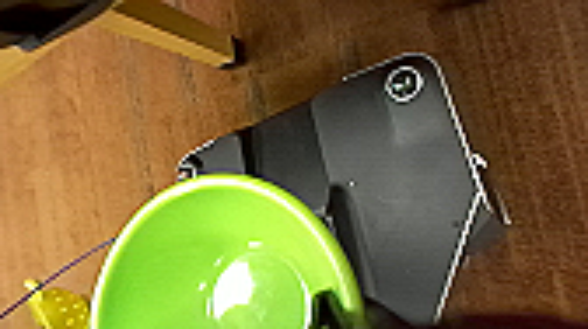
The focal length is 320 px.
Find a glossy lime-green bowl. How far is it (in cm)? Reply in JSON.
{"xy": [222, 271], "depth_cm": 18.2}
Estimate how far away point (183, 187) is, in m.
0.146
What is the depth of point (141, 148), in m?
1.341
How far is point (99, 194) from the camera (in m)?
1.530
